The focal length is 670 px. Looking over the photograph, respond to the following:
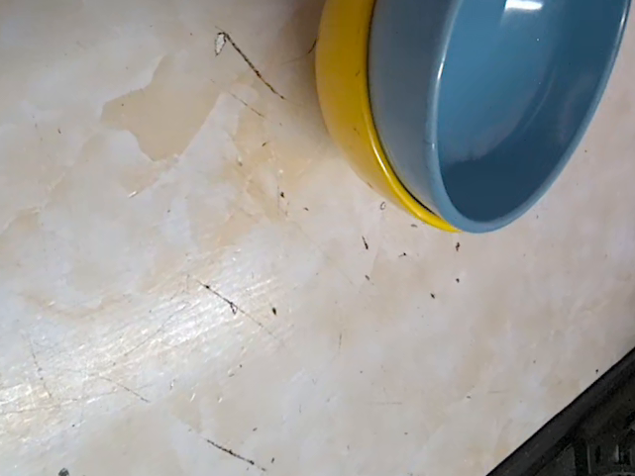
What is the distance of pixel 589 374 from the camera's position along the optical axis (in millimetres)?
421

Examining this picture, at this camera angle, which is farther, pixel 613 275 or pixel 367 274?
pixel 613 275

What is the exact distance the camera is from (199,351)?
0.811ft

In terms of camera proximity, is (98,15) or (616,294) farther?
(616,294)

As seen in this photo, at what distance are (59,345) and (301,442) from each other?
11.4 centimetres

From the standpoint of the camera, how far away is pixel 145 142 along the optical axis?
21.9 centimetres

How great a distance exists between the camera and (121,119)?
0.698ft

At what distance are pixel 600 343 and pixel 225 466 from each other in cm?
26.5

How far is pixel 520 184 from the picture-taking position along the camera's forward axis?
0.24 m

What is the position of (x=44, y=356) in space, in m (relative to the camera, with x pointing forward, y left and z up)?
(0.212, 0.086, -0.034)

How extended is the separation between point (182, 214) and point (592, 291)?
0.28 meters

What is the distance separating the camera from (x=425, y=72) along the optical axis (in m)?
0.17

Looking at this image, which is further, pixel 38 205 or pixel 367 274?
pixel 367 274

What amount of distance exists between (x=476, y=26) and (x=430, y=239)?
0.10 meters

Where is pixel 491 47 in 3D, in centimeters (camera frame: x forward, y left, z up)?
(24.3, -6.5, 6.8)

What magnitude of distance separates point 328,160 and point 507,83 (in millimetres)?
75

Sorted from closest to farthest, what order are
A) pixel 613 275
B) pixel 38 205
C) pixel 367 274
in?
pixel 38 205 → pixel 367 274 → pixel 613 275

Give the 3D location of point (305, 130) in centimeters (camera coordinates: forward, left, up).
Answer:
(25.8, 0.5, 4.1)

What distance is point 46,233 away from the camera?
0.672 ft

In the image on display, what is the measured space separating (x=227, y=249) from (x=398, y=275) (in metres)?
0.09

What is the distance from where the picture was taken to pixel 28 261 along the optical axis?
20.4 cm

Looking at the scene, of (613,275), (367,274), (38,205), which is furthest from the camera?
(613,275)

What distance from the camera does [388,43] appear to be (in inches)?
7.12
